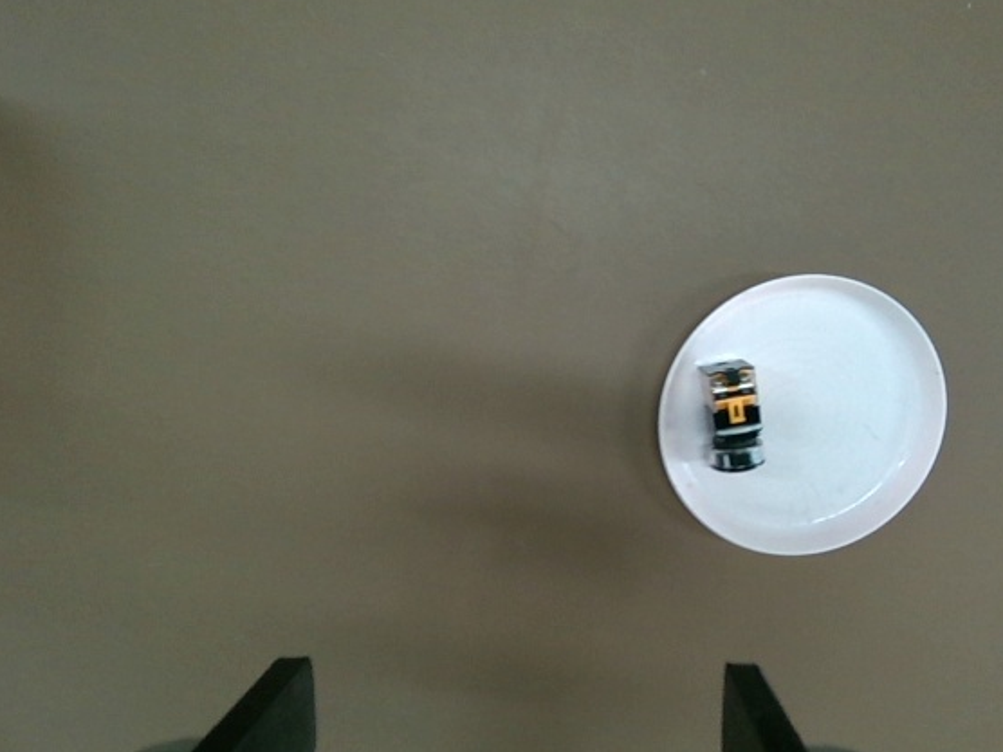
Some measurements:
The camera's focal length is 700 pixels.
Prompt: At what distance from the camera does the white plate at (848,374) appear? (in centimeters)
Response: About 46 cm.

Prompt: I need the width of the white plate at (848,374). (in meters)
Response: About 0.19 m.

